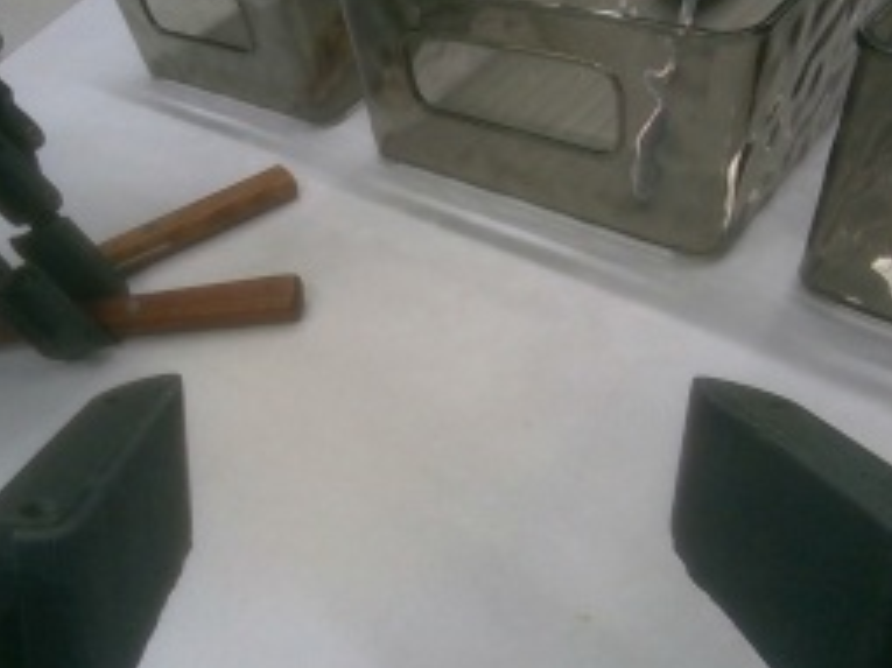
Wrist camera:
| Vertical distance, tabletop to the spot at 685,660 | 0.00 m |
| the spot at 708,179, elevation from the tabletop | 0.03 m |
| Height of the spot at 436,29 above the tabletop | 0.06 m |
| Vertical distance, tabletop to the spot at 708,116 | 0.05 m |
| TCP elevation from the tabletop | 0.09 m |
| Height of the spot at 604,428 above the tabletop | 0.00 m |
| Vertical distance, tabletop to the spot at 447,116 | 0.03 m |
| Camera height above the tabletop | 0.18 m |
